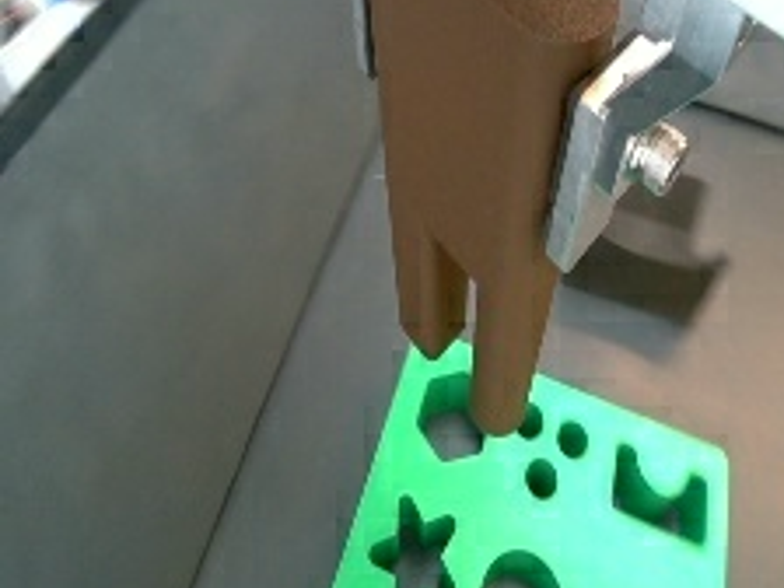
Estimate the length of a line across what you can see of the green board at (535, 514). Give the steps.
Actual span ≈ 24.0 cm
Endpoints: (358, 514), (726, 514)
Span in pixels = 726 - 358 = 368 px
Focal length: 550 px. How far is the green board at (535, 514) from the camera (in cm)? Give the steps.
Distance from the camera = focal length × actual span / span in pixels = 550 × 24.0 / 368 = 35.9 cm
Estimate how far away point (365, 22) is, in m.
0.154
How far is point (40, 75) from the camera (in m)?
0.366
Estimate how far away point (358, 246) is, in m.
0.512
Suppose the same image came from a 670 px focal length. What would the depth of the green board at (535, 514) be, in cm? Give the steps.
Distance from the camera = focal length × actual span / span in pixels = 670 × 24.0 / 368 = 43.7 cm
